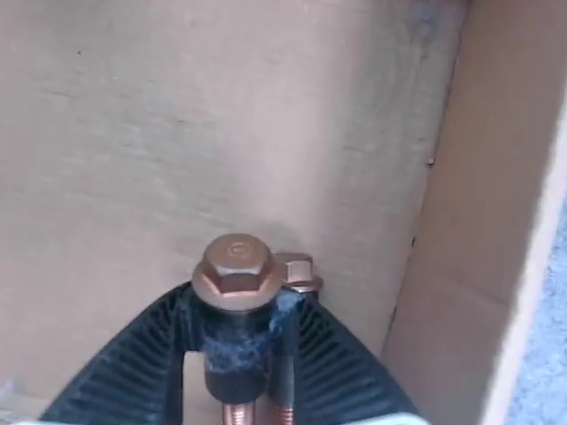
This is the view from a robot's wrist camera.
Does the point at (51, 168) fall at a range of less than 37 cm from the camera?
yes

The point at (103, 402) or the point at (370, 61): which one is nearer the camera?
the point at (103, 402)

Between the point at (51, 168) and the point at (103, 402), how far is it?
10.7 cm

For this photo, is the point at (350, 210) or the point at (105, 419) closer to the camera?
the point at (105, 419)

